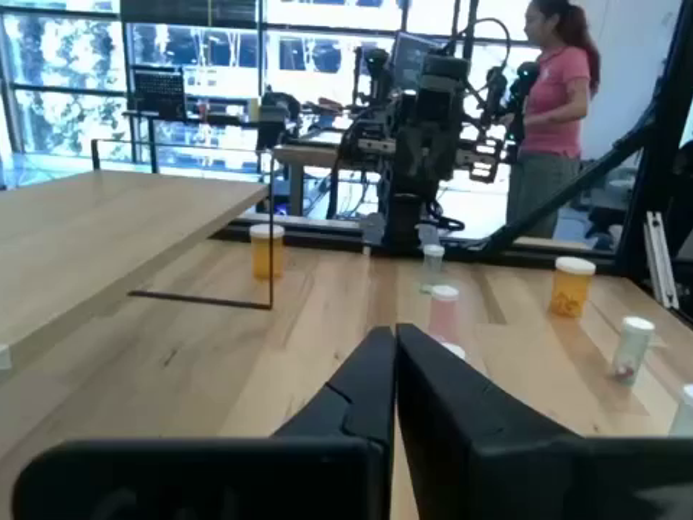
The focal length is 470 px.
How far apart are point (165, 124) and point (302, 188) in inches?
100.26

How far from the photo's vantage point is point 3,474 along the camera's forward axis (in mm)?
297

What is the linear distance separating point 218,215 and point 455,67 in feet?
1.285

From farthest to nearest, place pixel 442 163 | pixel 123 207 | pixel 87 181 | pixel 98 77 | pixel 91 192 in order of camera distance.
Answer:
pixel 98 77, pixel 442 163, pixel 87 181, pixel 91 192, pixel 123 207

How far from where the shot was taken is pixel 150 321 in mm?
505

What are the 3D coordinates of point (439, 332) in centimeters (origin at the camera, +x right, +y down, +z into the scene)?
(10.4, 8.1, 52.1)

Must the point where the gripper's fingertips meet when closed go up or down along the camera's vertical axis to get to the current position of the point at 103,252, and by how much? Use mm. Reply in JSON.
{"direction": "up", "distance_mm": 25}

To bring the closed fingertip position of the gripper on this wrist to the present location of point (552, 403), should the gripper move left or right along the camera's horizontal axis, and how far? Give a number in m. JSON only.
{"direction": "right", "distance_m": 0.171}

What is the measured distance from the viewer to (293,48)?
3.932 metres

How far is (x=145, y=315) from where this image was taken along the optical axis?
515 mm

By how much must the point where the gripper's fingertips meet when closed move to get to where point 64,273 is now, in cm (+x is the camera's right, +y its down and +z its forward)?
(-15.6, -1.3, 13.0)

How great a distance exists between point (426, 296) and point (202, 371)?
0.310 m

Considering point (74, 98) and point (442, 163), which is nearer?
point (442, 163)

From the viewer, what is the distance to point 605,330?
55.6 centimetres

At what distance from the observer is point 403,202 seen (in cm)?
74.0

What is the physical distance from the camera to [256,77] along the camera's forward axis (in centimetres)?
400.2

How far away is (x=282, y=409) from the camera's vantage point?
37.8 cm

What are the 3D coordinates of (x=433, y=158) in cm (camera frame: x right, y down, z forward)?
(10.6, -12.3, 56.7)

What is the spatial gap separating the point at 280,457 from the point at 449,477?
0.039 m

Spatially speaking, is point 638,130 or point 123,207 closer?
point 123,207

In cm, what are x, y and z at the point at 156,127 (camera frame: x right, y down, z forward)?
(-170.0, -118.3, 418.3)

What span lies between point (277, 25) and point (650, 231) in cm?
384.7

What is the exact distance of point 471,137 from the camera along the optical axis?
0.598 metres

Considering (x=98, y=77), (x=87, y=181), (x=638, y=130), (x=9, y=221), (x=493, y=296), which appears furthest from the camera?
(x=98, y=77)

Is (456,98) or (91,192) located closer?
(91,192)

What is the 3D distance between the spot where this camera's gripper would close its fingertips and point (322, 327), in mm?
412

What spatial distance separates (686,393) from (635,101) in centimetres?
508.0
